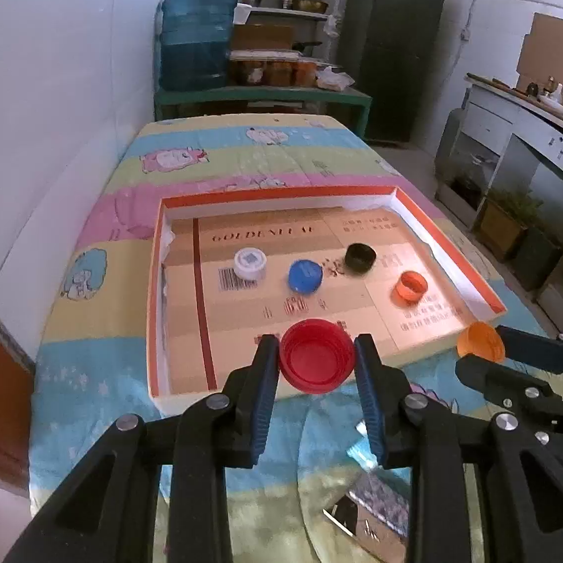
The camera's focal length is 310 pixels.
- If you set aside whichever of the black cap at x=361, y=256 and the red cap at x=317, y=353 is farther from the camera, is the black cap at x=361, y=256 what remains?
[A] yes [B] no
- B
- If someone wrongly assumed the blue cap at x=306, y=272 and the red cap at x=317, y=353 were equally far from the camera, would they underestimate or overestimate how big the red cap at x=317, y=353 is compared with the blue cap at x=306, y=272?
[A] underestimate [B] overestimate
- B
